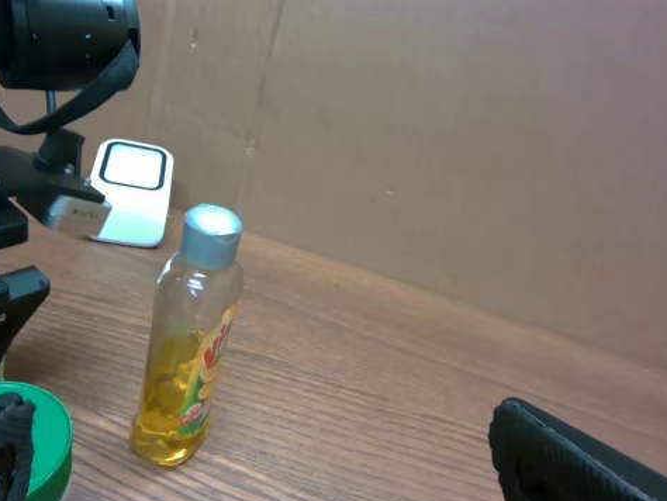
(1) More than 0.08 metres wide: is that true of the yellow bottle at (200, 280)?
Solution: No
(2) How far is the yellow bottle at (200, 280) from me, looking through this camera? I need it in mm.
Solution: 241
